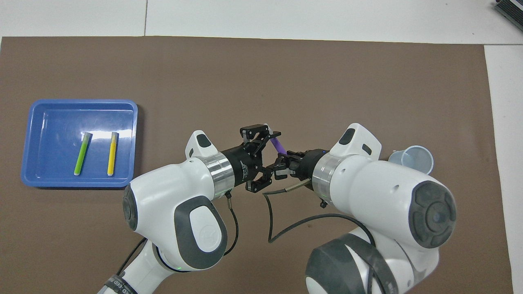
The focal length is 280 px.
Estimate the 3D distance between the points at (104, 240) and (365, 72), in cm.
96.8
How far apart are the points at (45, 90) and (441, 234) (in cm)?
110.4
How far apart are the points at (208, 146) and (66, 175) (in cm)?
60.3
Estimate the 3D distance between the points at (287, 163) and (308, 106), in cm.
38.2
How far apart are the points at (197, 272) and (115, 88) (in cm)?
62.8
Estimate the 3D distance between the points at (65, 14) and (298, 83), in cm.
81.6
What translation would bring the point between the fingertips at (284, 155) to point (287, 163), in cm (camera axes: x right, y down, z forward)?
0.2, 1.3, -5.2
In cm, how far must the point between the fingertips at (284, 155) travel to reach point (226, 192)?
16.9
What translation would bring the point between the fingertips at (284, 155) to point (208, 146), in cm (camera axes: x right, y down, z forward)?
-15.1, -2.1, -10.0
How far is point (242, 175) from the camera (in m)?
0.541
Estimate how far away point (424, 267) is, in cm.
34.3
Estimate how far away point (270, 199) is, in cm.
85.9
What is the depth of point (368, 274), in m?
0.326
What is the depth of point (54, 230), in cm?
83.5
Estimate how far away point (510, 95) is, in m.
0.919
